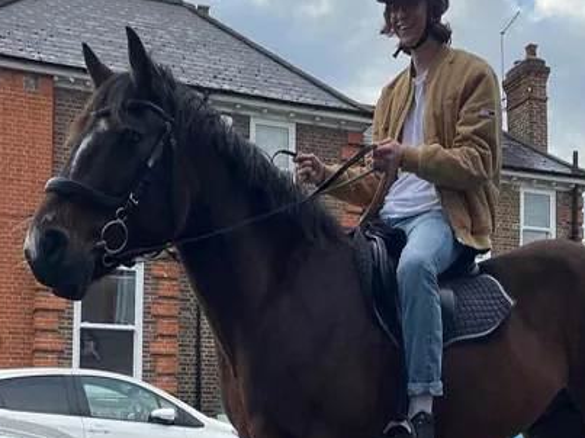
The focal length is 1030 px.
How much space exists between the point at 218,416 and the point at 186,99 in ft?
50.2

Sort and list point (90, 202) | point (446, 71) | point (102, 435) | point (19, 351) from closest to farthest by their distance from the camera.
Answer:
point (90, 202)
point (446, 71)
point (102, 435)
point (19, 351)

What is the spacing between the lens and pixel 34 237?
3.67m

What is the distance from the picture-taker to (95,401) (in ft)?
42.7

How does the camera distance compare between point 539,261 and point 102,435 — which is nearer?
point 539,261

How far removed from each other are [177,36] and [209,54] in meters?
0.93

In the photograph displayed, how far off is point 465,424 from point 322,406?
2.64 ft

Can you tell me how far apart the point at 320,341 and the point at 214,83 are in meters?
16.6

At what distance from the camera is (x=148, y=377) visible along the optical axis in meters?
19.5

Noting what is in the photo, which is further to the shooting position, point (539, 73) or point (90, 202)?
point (539, 73)

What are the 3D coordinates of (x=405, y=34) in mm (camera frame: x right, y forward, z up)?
(500, 4548, 818)

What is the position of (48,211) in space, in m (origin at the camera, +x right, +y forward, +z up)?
(-0.86, 3.71, 0.03)

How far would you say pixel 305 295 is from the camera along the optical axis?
4062mm

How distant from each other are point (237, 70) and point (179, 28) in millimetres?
2314

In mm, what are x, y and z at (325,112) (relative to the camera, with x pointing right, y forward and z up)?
(682, 21041, 2173)

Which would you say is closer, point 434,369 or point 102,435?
point 434,369

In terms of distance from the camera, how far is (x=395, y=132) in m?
4.70

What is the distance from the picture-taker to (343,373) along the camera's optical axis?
3929mm

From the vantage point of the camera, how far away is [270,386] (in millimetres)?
3849

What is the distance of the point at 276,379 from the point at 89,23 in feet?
60.7

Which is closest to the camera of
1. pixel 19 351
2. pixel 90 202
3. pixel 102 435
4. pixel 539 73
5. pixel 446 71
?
pixel 90 202

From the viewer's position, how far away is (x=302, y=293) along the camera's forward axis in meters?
4.06

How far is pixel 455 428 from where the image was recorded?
4.31 m
